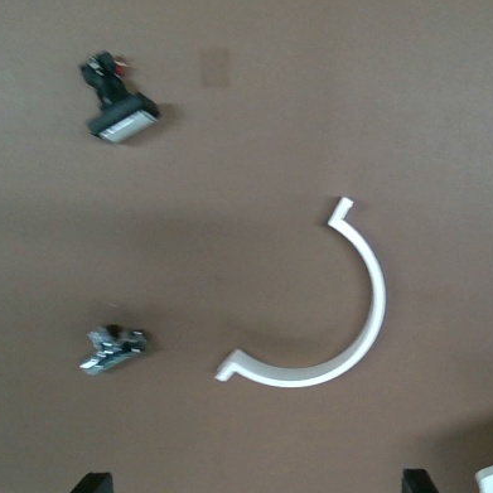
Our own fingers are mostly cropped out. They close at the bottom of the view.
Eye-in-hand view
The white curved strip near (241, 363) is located 274 millimetres from the end effector's fingertips.
